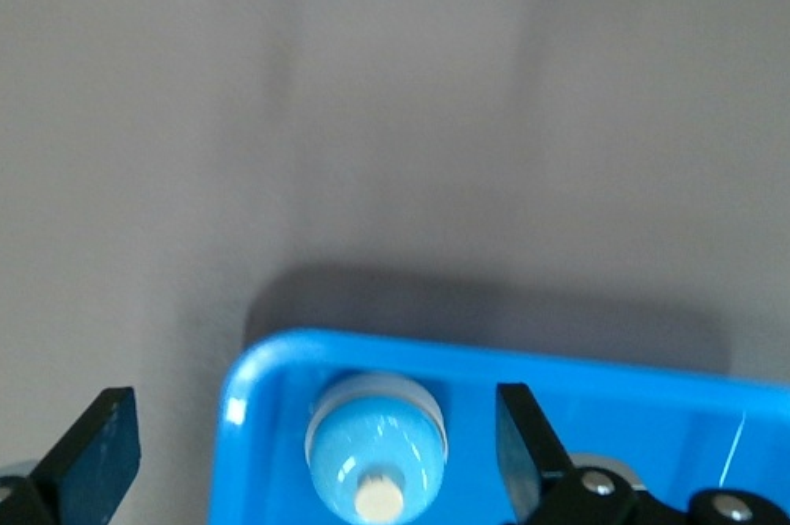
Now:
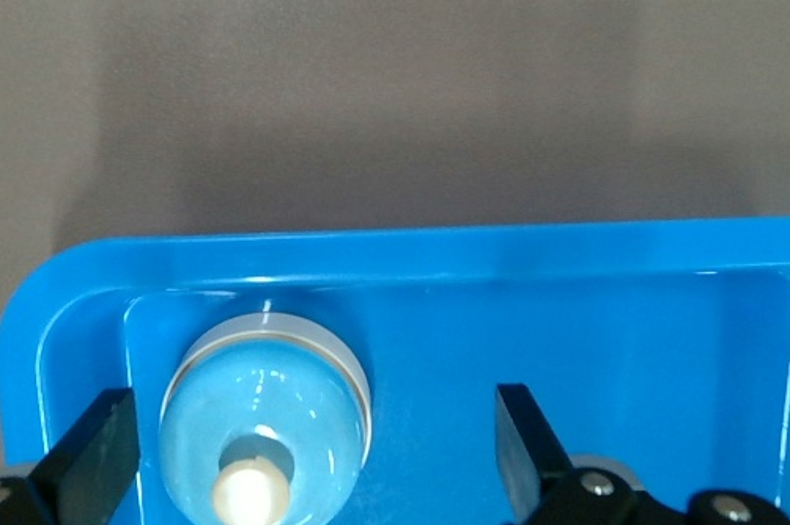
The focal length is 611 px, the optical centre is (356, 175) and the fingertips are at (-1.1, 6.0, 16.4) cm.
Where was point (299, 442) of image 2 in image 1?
[409, 469]
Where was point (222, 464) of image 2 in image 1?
[361, 479]
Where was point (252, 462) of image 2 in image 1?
[380, 480]
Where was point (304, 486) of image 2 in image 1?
[409, 495]
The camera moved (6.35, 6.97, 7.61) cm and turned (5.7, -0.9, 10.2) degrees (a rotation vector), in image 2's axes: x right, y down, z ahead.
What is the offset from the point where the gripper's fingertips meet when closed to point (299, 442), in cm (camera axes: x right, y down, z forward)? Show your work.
In image 1: (409, 469)
Lens distortion: small
With the camera's turn undone = (409, 469) rotated by (-5.7, 0.9, -10.2) degrees = (482, 532)
Parallax in x = 482 - 299 = 183 px
Pixels from centre = 482 - 356 = 126 px
Depth = (focal length * move right - pixels from centre * move ahead) / parallax = (611 * 6.35 - 126 * 7.61) / 183 = (3879.85 - 958.86) / 183 = 2920.99 / 183 = 16.0 cm
Right of the camera = (x - centre x) * depth / focal length = (299 - 356) * 16.0 / 611 = -1.5 cm
Down from the camera = (y - centre y) * depth / focal length = (442 - 175) * 16.0 / 611 = 7.0 cm
From the fingertips = (right, down, depth) - fingertips = (-1.5, 7.0, 16.0) - (-1.1, 6.0, 16.4) = (-0.4, 1.0, -0.4) cm
Is that point where the fingertips would close? maybe
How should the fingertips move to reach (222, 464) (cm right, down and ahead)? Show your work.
In image 1: (361, 479)
Lens distortion: small
With the camera's turn undone = (361, 479) rotated by (-5.7, 0.9, -10.2) degrees = (434, 552)
Parallax in x = 434 - 222 = 212 px
Pixels from centre = 434 - 356 = 78 px
Depth = (focal length * move right - pixels from centre * move ahead) / parallax = (611 * 6.35 - 78 * 7.61) / 212 = (3879.85 - 593.58) / 212 = 3286.27 / 212 = 15.5 cm
Right of the camera = (x - centre x) * depth / focal length = (222 - 356) * 15.5 / 611 = -3.4 cm
Down from the camera = (y - centre y) * depth / focal length = (464 - 175) * 15.5 / 611 = 7.3 cm
From the fingertips = (right, down, depth) - fingertips = (-3.4, 7.3, 15.5) - (-1.1, 6.0, 16.4) = (-2.3, 1.3, -0.9) cm
Is that point where the fingertips would close? maybe
